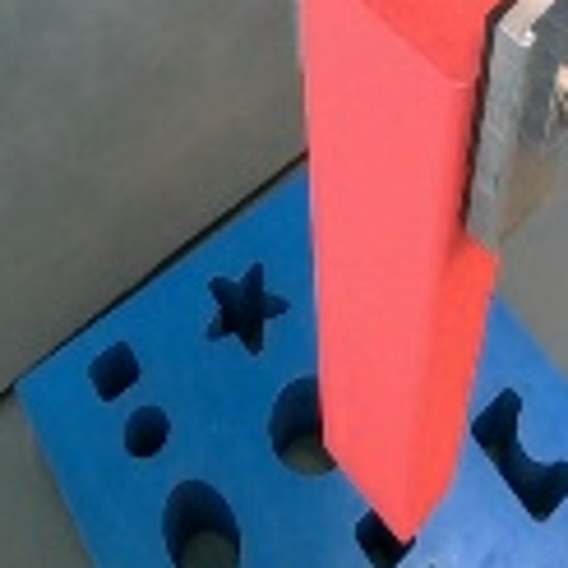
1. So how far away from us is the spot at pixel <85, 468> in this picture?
About 359 millimeters.
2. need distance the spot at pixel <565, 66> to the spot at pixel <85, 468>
About 300 millimeters.
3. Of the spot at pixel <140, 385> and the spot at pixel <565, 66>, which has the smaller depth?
The spot at pixel <565, 66>.
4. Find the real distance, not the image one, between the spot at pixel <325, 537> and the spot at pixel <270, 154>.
About 222 millimeters.
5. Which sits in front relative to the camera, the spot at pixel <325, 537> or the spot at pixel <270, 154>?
The spot at pixel <325, 537>.
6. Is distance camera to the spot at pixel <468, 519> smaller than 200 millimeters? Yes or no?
No.
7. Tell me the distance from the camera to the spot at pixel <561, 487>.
About 360 millimeters.
